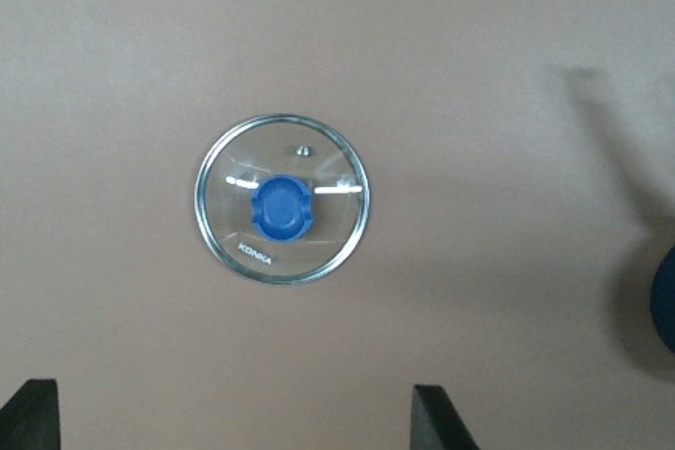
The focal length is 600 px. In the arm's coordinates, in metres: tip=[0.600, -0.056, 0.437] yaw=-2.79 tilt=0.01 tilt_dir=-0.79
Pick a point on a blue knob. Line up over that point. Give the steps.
Blue knob: pixel (280, 201)
Where the gripper would land: (264, 227)
Offset right in the image ~ 0.015 m
Offset up in the image ~ 0.022 m
Image right, in the arm's axes = (cos(yaw), sin(yaw)) = (cos(-2.79), sin(-2.79)) = (-0.939, -0.344)
Image up, in the arm's axes = (-sin(yaw), cos(yaw)) = (0.344, -0.939)
Move = offset right * image right + offset up * image up = 0.015 * (-0.939, -0.344) + 0.022 * (0.344, -0.939) = (-0.007, -0.026) m
New position = tip + move = (0.600, -0.056) + (-0.007, -0.026) = (0.593, -0.082) m
Length of the move = sqrt((-0.007)**2 + (-0.026)**2) = 0.027 m
Lined up already (within 0.02 m)? 0.027 >= 0.02, so no
